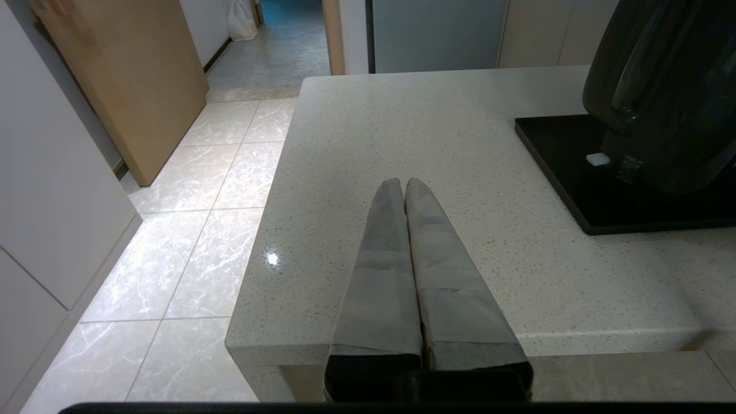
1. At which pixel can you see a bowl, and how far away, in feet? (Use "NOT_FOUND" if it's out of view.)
NOT_FOUND
